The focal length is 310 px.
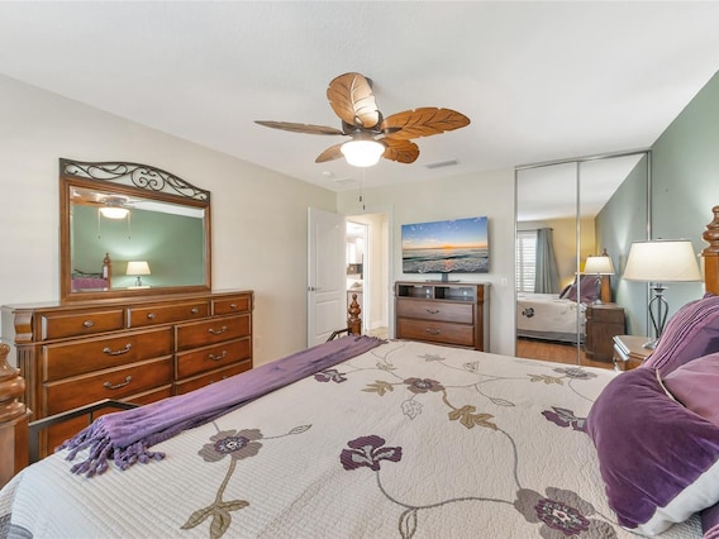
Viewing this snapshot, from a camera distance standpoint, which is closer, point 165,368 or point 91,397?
point 91,397

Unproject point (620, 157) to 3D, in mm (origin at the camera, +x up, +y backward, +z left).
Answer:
(1215, -3336, -2840)

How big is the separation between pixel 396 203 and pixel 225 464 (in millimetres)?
4201

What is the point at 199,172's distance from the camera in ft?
10.7

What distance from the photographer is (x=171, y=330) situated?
2.60 metres

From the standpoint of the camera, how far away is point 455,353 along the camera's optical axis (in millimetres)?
2127

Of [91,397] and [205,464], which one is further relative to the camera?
[91,397]

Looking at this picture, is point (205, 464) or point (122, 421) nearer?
point (205, 464)

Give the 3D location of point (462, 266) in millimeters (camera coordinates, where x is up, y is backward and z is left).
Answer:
(43, -4144, -1384)

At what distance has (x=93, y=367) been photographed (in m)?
2.17

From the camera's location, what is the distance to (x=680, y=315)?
1288 millimetres

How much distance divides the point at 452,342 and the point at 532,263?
4.54 ft

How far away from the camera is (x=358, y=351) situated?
215 centimetres

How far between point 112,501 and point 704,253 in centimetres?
276

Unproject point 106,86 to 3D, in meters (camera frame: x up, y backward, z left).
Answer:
(1.28, -2.22, 1.77)

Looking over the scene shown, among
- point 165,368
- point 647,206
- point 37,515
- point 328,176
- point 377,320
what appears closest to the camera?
point 37,515

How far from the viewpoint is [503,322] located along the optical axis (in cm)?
395

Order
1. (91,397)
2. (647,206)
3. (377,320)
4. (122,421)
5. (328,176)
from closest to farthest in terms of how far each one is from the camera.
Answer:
1. (122,421)
2. (91,397)
3. (647,206)
4. (328,176)
5. (377,320)

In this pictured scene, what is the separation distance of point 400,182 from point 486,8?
313 centimetres

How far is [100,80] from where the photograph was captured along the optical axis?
2151 millimetres

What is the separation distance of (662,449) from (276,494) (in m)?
0.89

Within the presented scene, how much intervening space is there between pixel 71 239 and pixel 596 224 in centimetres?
502

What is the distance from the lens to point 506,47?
1.78 metres
